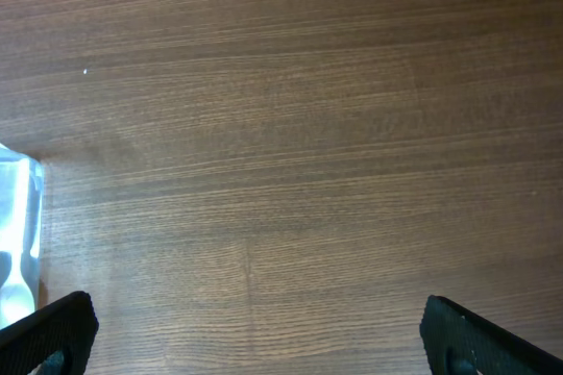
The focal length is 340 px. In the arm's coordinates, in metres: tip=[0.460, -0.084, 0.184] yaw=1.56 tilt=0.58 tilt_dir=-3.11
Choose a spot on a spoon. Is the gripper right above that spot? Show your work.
Spoon: at (16, 303)
Spot straight below the gripper: (265, 261)
Offset right in the picture: about -0.216 m
Offset up in the picture: about -0.037 m
Picture right, in the arm's axes = (cos(yaw), sin(yaw)) = (cos(1.56), sin(1.56)) = (0.011, 1.000)
Picture up, in the arm's axes = (-sin(yaw), cos(yaw)) = (-1.000, 0.011)
Move = offset right * picture right + offset up * picture up = -0.216 * (0.011, 1.000) + (-0.037) * (-1.000, 0.011) = (0.035, -0.216) m
New position = tip + move = (0.460, -0.084) + (0.035, -0.216) = (0.495, -0.300) m
Length of the move = sqrt(0.035^2 + (-0.216)^2) = 0.219 m
Lined up (within 0.02 m)? 0.219 >= 0.02, so no
